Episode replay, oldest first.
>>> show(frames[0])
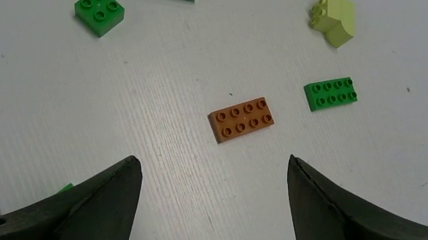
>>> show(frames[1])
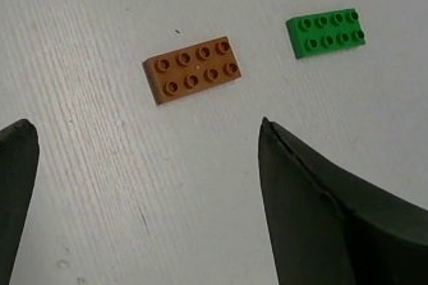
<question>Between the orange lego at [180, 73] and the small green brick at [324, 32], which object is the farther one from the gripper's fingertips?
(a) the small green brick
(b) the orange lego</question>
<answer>(a) the small green brick</answer>
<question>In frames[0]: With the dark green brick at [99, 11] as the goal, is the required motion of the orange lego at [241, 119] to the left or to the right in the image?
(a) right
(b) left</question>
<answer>(b) left</answer>
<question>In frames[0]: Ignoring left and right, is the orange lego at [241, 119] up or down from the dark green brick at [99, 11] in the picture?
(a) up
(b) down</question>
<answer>(b) down</answer>
